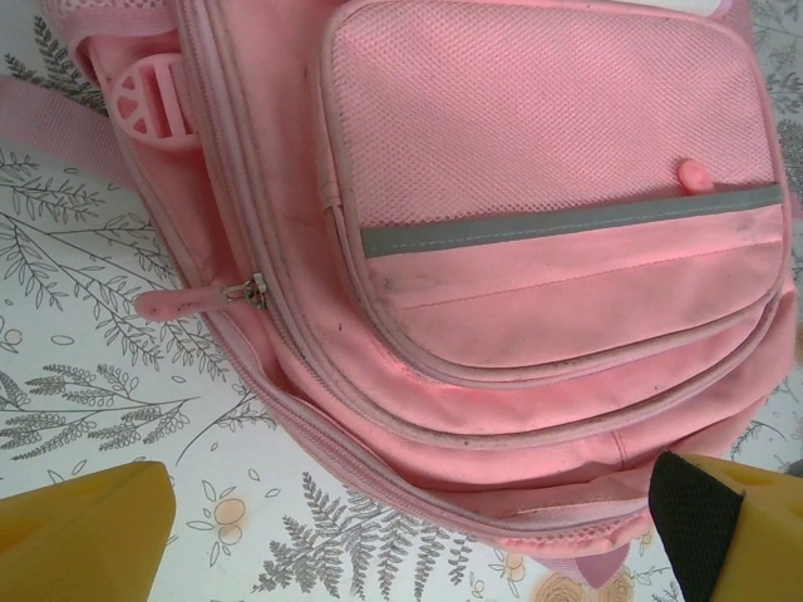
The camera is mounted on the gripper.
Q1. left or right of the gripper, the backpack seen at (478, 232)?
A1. right

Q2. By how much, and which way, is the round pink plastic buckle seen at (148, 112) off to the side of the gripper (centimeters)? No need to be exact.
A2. left 9 cm

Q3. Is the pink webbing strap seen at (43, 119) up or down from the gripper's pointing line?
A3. up

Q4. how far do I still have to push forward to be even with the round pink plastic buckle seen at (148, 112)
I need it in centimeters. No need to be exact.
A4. 11 cm

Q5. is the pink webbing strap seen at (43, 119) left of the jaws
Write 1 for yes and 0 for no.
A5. 1

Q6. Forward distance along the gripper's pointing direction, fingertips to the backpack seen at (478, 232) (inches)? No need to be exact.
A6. 4 in

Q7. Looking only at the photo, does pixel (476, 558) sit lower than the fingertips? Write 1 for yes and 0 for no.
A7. 1

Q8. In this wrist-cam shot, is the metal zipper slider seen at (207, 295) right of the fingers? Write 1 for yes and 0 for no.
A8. 0

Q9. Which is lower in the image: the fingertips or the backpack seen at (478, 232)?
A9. the fingertips

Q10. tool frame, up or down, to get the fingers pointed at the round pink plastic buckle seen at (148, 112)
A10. up

